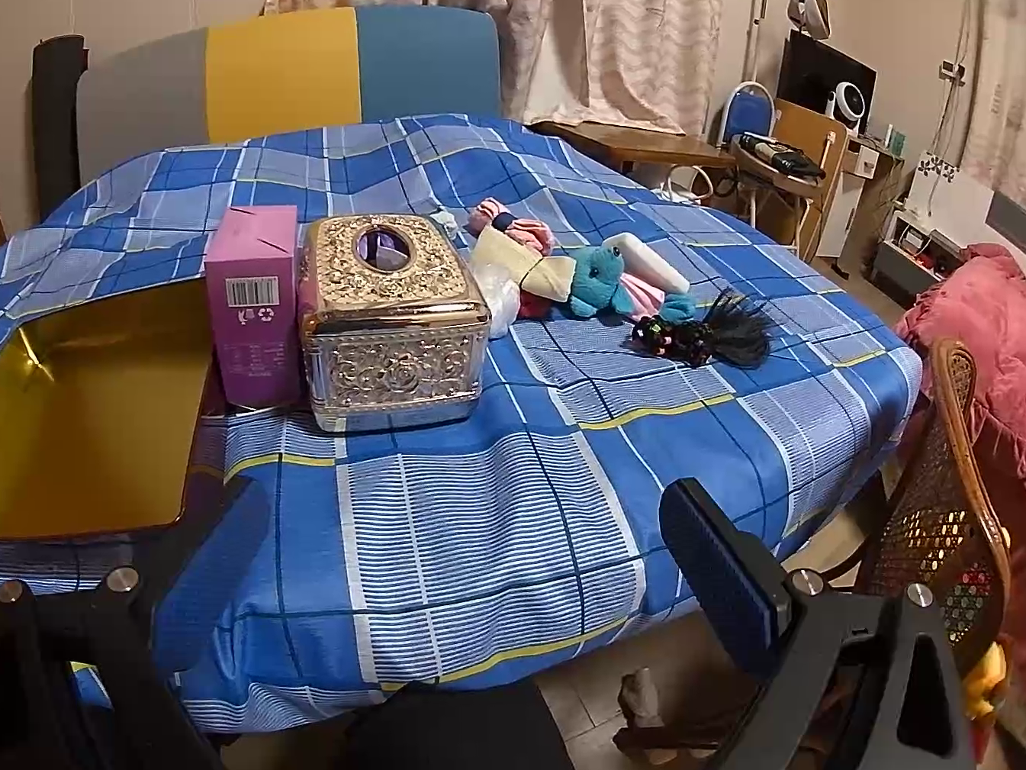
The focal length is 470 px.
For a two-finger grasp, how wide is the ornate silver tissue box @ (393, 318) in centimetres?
11.7
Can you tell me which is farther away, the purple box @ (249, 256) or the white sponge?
white sponge
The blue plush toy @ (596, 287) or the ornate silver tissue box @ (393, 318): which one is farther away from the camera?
blue plush toy
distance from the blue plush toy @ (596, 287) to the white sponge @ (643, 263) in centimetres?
6.0
